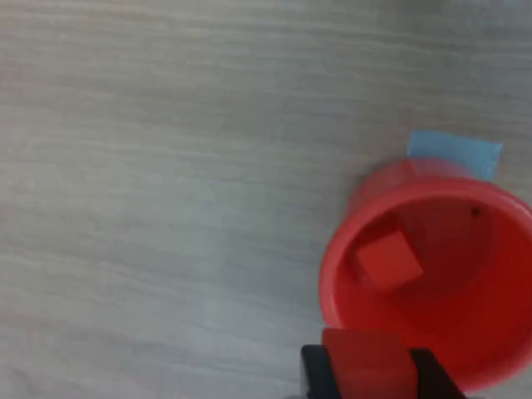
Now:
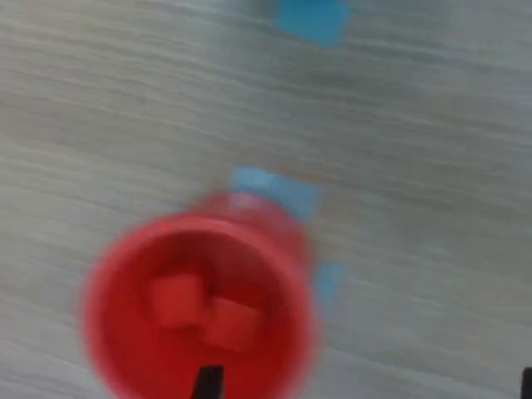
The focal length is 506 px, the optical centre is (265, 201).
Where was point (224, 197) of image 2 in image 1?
[408, 163]
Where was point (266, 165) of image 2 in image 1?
[442, 126]
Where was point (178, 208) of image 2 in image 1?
[350, 182]
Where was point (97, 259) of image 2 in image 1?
[270, 242]
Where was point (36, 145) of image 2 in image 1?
[204, 140]
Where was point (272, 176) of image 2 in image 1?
[449, 137]
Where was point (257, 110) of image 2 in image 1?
[431, 72]
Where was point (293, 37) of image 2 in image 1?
out of view
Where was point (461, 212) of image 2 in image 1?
out of view
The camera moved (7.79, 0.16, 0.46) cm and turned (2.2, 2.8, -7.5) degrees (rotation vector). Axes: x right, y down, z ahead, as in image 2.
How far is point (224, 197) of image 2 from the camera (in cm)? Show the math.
Same point in image 1: (408, 163)
Lens distortion: small
Corrected for the turn = (408, 163) rotated by (-2.2, -2.8, 7.5) degrees = (384, 200)
Disparity in x = 384 - 224 = 160 px
Pixels from centre = 384 - 265 = 119 px
Depth = (focal length * move right - pixels from centre * move ahead) / disparity = (506 * 7.79 - 119 * 0.46) / 160 = (3941.74 - 54.74) / 160 = 3887 / 160 = 24.3 cm
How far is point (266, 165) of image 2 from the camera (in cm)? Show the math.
Same point in image 1: (442, 126)
Lens distortion: small
Corrected for the turn = (442, 126) rotated by (-2.2, -2.8, 7.5) degrees = (421, 168)
Disparity in x = 421 - 266 = 155 px
Pixels from centre = 421 - 265 = 156 px
Depth = (focal length * move right - pixels from centre * move ahead) / disparity = (506 * 7.79 - 156 * 0.46) / 155 = (3941.74 - 71.76) / 155 = 3869.98 / 155 = 25.0 cm
